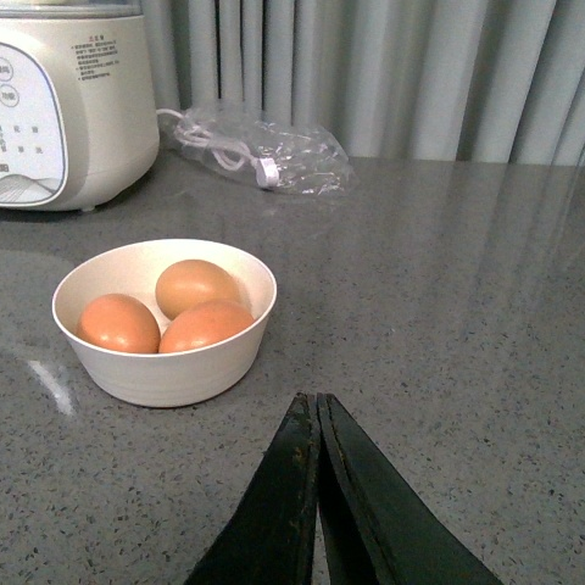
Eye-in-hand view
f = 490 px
camera to the bowl distance pls
Report lengths in centimeters. No need to be exact. -> roughly 23 cm
Planning a pinch grasp on the bowl: how wide is it? Report lengths in centimeters. No need to be exact. -> roughly 10 cm
